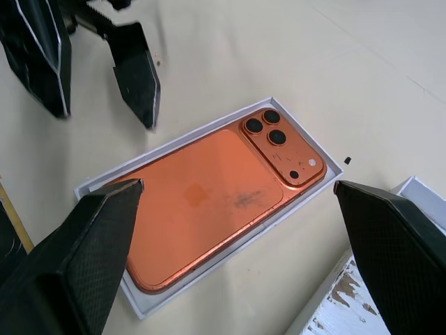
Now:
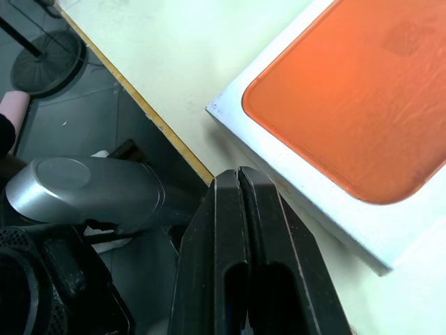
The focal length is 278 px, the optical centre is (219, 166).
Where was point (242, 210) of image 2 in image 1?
on the gripper
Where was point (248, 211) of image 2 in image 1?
on the gripper
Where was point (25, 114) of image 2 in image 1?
out of view
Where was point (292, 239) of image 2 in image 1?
on the gripper
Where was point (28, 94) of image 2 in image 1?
out of view
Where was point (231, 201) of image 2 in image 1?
on the gripper
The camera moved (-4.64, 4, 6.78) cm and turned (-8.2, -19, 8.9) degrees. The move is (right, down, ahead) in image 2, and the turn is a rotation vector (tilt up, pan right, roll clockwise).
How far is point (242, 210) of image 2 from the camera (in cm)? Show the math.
In image 1: it moves with the camera, so can't triangulate
Estimated depth ≈ 6.9 cm
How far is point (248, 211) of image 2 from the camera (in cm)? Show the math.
In image 1: it moves with the camera, so can't triangulate
Estimated depth ≈ 6.9 cm
